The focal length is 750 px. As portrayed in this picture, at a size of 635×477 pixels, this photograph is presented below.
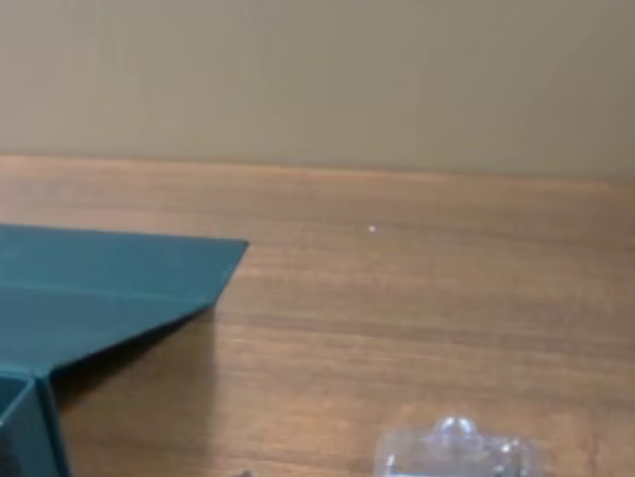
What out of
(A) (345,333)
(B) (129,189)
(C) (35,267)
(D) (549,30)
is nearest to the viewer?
(A) (345,333)

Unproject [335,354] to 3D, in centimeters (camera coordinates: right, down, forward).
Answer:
(1.2, 6.4, 42.5)

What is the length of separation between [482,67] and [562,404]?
12.02 inches

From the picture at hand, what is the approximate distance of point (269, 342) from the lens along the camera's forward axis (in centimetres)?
43.6

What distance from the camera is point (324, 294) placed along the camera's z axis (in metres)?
0.48

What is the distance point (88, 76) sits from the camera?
65.3 cm

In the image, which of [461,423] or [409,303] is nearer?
[461,423]

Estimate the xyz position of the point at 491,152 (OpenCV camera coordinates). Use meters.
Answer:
(0.150, -0.074, 0.622)

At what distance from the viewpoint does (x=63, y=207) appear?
1.971 feet

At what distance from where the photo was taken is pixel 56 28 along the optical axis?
635 mm

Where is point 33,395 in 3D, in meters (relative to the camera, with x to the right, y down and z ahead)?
(-0.104, 0.058, 0.290)

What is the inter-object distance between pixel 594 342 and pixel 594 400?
0.05 meters

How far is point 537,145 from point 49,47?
1.390 feet

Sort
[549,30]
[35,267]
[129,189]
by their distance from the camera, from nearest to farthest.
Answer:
[35,267]
[549,30]
[129,189]

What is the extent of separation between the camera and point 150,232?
1.836 feet

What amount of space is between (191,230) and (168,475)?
23.8cm

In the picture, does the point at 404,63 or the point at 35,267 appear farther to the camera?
the point at 404,63

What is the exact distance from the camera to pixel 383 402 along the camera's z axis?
0.39 meters

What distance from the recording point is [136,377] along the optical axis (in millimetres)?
416

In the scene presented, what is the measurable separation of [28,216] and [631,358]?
44.5cm

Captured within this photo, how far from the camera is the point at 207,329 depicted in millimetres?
453

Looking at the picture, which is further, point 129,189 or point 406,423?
point 129,189

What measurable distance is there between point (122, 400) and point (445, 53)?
0.36 m
